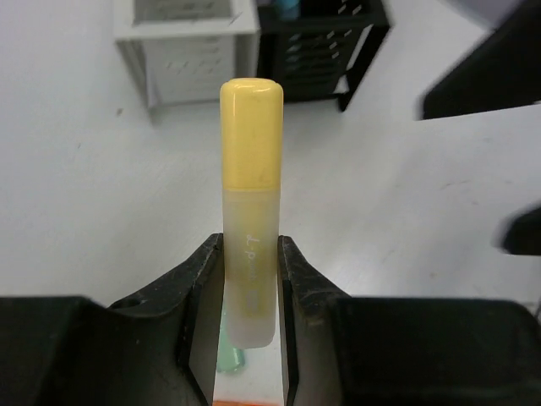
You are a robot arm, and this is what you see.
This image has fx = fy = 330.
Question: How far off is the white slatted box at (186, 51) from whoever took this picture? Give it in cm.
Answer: Estimated at 27.3 centimetres.

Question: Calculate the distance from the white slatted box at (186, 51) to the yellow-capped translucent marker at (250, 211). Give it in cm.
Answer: Somewhere around 20.4 centimetres.

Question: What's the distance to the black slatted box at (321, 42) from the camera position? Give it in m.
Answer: Roughly 0.280 metres.

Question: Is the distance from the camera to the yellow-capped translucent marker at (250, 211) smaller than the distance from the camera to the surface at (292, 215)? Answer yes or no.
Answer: Yes

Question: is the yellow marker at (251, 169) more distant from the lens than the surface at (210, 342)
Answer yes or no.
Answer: Yes

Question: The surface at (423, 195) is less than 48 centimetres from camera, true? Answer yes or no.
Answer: Yes

